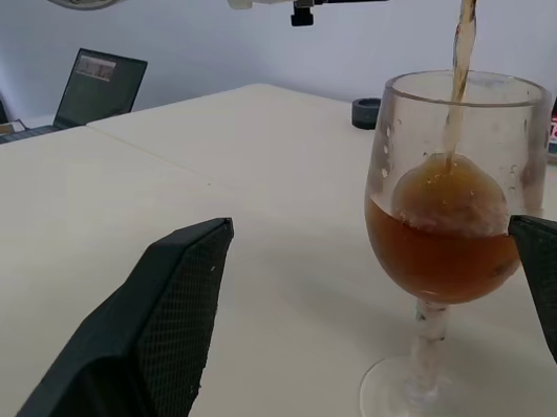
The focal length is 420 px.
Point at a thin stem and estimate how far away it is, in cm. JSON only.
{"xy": [425, 356], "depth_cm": 24.0}
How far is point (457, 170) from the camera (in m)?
0.154
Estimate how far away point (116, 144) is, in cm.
60.8
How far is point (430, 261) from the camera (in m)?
0.163
